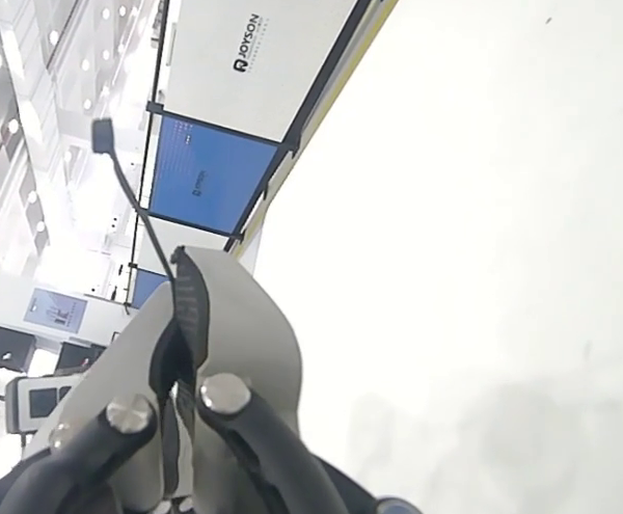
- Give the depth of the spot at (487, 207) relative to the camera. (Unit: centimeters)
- 27.8 cm
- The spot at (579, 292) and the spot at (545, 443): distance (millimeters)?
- 62 mm
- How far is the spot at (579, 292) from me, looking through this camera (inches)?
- 8.3 in
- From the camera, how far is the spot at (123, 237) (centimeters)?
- 546.5 cm
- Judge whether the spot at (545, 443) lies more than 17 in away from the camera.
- no
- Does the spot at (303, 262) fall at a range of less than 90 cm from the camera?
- yes
